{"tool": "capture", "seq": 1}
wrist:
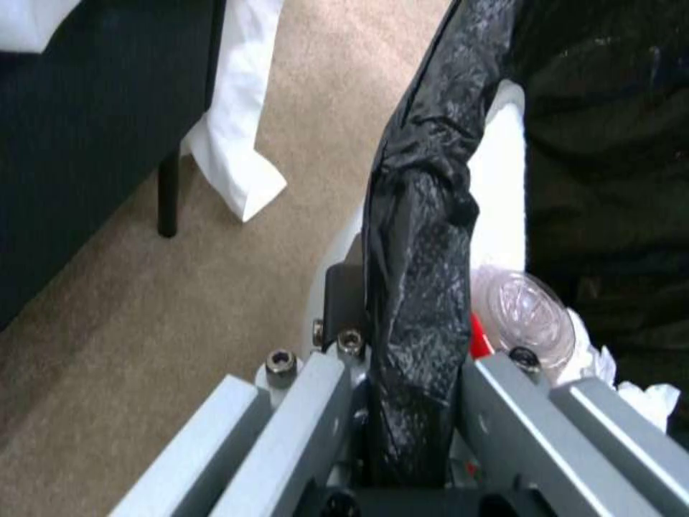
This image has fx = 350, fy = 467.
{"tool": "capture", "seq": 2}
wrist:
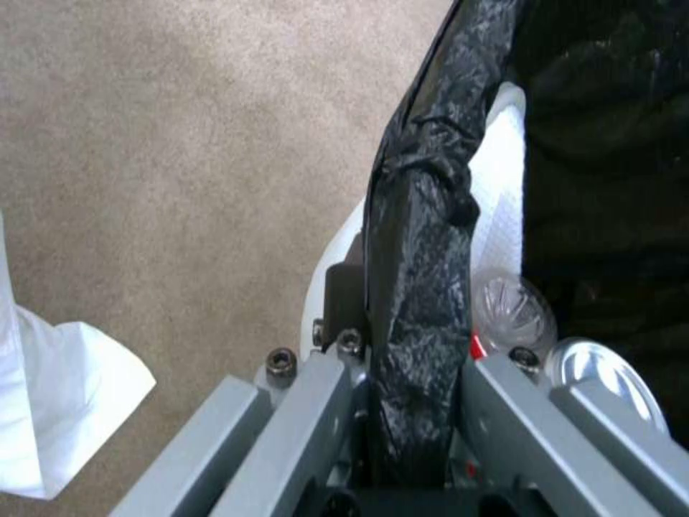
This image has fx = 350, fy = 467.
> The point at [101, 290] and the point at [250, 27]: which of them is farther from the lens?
point at [250, 27]
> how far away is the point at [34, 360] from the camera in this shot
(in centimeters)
34.2
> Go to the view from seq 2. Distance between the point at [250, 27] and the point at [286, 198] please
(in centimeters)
28.0
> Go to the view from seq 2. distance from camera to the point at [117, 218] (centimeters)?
44.3
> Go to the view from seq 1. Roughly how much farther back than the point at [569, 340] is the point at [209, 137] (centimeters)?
27.3
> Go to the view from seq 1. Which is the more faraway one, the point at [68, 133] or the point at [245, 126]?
point at [245, 126]
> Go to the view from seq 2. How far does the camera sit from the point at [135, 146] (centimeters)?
48.2
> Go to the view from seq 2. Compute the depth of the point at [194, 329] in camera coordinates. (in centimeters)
44.3
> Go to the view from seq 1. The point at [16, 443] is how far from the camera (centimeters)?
36.5
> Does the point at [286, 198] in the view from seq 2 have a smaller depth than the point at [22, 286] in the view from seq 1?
No
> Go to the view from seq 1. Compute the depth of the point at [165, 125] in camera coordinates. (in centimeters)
30.8
